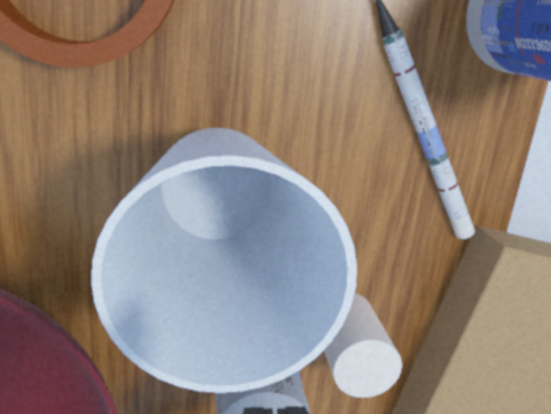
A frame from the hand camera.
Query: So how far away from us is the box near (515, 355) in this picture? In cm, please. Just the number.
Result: 31.0
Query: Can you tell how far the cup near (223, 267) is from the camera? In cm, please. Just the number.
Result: 26.8
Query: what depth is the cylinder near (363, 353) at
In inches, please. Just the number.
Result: 10.8
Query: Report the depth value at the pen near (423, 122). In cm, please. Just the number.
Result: 27.9
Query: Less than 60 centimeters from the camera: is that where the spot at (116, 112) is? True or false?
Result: true
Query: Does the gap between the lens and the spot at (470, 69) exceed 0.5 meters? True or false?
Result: false
